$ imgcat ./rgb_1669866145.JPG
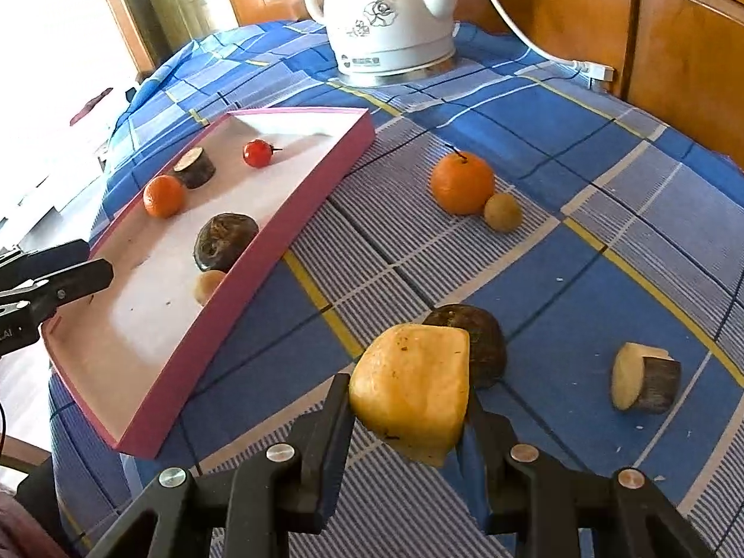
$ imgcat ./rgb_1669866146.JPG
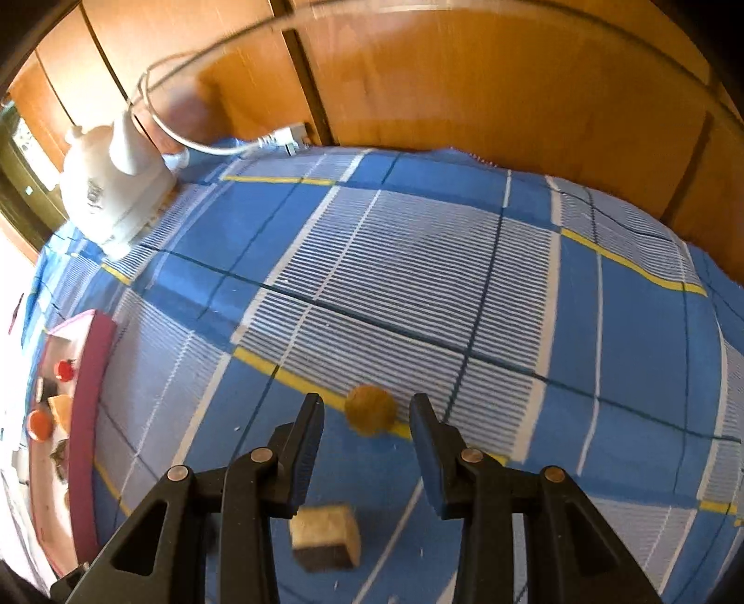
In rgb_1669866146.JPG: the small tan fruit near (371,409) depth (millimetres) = 127
